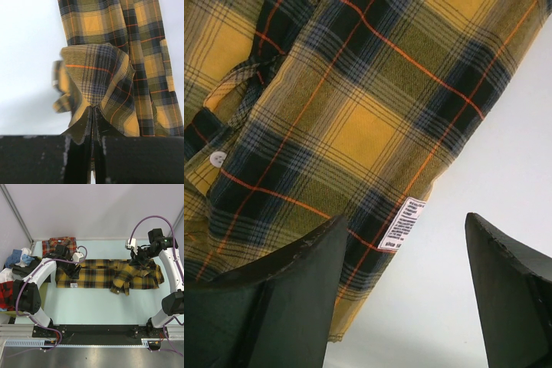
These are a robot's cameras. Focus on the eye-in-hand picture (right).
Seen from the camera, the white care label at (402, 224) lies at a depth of 24.8 cm.
